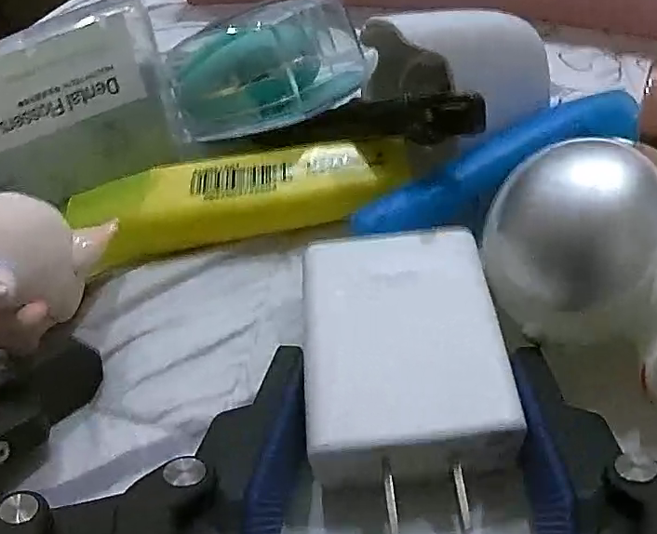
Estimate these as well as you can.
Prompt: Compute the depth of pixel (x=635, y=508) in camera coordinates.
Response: 6.1 cm

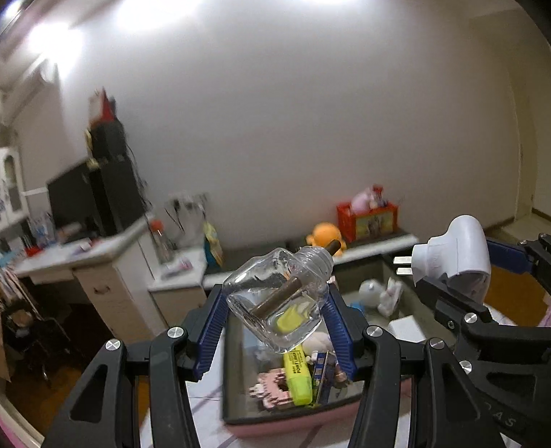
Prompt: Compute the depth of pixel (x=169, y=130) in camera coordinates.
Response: 107.6 cm

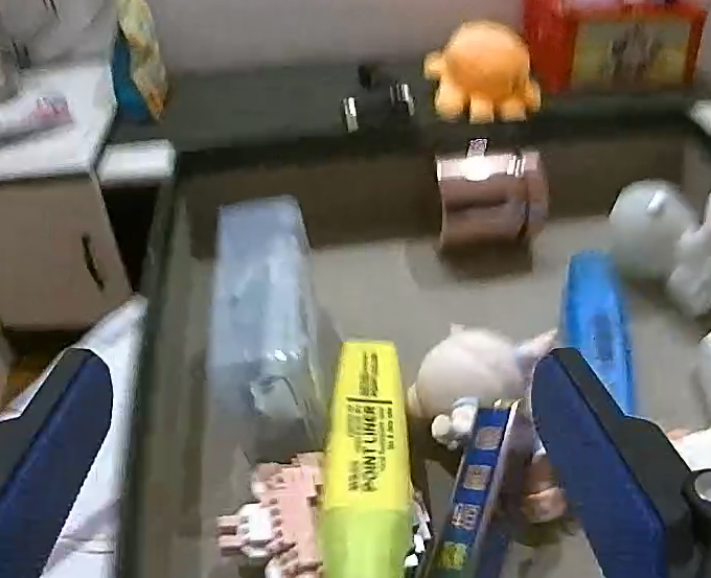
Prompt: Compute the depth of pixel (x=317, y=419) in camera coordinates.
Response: 21.6 cm

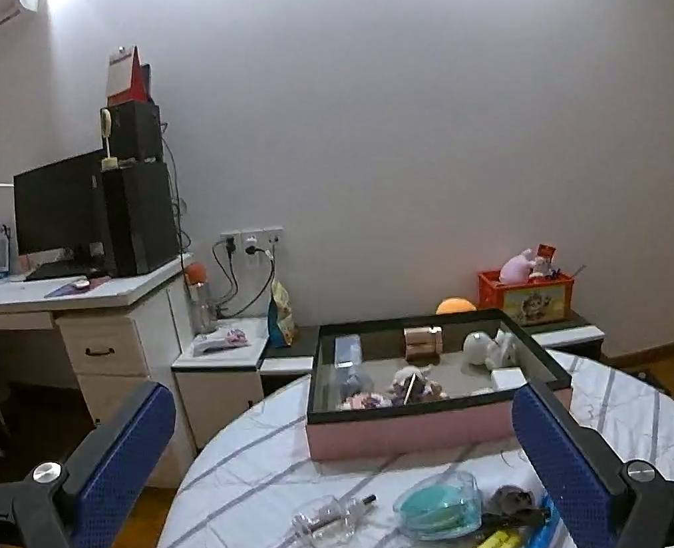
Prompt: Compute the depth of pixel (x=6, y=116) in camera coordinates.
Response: 143.5 cm

